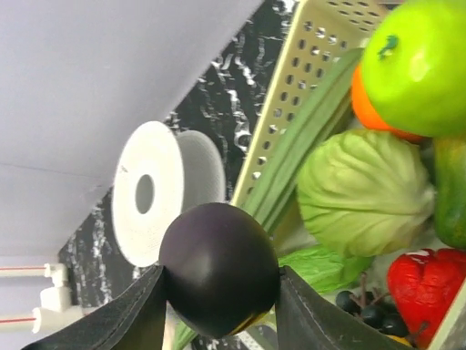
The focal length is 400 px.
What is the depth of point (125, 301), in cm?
10.6
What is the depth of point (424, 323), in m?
0.256
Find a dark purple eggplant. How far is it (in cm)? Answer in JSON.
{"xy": [218, 262], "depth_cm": 12.5}
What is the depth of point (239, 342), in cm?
47.5
